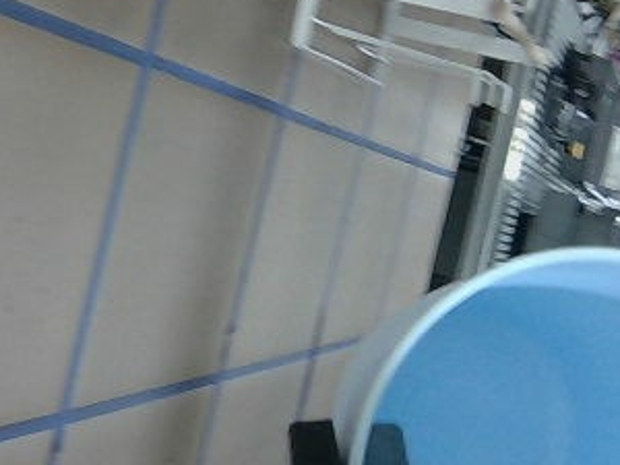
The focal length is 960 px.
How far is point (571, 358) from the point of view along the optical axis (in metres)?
0.207

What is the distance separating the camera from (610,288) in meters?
0.185

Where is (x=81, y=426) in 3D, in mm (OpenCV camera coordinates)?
(-156, 132, 665)

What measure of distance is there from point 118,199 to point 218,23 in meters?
0.153

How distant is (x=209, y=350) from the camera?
83.3 cm

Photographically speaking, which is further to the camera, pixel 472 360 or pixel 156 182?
pixel 156 182

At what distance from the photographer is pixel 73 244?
595mm

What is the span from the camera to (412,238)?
137.9cm

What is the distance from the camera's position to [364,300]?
1.232m

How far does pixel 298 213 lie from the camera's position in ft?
3.079

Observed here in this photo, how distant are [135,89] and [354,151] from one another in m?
0.470

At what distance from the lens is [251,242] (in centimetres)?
85.1

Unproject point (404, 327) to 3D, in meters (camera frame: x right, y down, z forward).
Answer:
(0.016, 0.016, 0.167)

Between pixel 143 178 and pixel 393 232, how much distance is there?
66.6cm

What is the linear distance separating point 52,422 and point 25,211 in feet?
0.532

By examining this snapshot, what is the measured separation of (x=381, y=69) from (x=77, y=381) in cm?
54.6

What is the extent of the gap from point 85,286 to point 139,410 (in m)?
0.157

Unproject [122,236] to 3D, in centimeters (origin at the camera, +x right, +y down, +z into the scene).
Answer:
(-12.7, 0.3, 64.8)

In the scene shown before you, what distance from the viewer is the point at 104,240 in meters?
0.628
